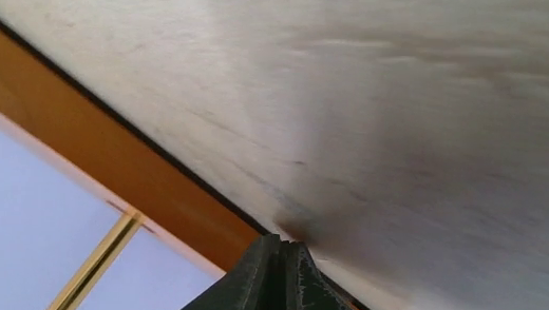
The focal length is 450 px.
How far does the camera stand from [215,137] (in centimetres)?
10.2

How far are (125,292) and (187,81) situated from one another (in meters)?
0.54

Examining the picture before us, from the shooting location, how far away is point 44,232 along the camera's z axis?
568mm

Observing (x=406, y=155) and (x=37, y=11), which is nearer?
(x=406, y=155)

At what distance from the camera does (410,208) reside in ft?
0.23

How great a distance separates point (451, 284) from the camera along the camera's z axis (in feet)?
0.30

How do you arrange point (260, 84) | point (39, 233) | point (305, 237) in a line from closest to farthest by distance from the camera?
point (260, 84) → point (305, 237) → point (39, 233)

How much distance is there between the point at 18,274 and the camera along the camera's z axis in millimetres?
562

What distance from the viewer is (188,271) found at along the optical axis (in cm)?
54.7

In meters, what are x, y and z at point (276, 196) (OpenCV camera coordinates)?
(0.001, 0.011, 0.115)

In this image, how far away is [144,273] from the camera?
1.860ft

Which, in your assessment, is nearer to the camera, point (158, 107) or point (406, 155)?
point (406, 155)

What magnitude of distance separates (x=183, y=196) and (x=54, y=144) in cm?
4.0

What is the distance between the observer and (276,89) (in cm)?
6.4

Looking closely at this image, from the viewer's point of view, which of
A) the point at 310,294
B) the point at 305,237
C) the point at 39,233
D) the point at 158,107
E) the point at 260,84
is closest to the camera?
the point at 260,84

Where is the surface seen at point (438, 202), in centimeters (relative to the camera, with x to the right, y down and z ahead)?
(2.4, 0.7, 6.3)

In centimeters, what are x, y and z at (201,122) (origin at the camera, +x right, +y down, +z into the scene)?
(-1.6, -0.7, 10.0)

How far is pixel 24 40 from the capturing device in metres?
0.13

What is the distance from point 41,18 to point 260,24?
7.6cm

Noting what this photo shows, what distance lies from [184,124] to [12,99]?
0.06m

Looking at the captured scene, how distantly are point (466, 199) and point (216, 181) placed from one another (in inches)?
3.72

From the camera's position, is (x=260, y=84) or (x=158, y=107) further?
(x=158, y=107)

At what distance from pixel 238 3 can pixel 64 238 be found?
0.61 meters
